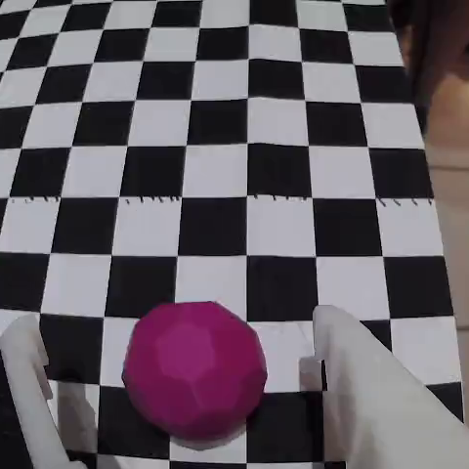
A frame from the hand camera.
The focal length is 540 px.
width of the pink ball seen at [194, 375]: 32 millimeters.
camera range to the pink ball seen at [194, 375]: 107 millimeters.
